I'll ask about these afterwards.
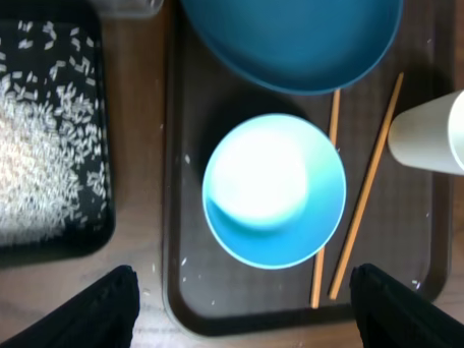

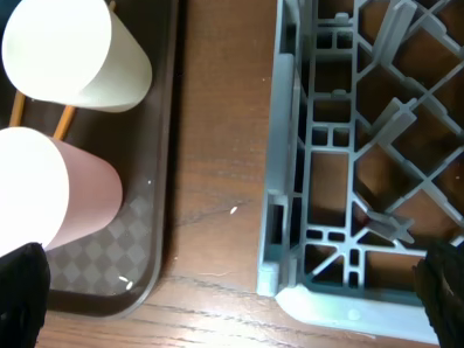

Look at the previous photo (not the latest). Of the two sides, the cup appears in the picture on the right.
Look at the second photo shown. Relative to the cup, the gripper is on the right.
